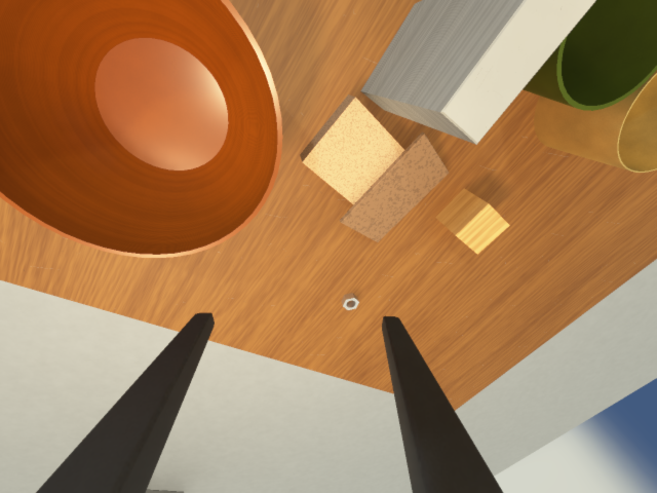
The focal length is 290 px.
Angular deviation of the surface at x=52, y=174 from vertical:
25°
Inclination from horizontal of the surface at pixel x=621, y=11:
81°
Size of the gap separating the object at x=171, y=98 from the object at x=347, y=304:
0.19m
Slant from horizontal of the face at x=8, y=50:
62°
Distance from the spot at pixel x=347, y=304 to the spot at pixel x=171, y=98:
0.29m
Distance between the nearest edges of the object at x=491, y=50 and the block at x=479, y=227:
0.13m
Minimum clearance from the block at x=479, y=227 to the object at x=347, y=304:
0.14m
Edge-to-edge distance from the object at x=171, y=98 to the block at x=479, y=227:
0.20m
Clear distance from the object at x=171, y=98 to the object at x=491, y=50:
0.07m
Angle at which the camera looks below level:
57°
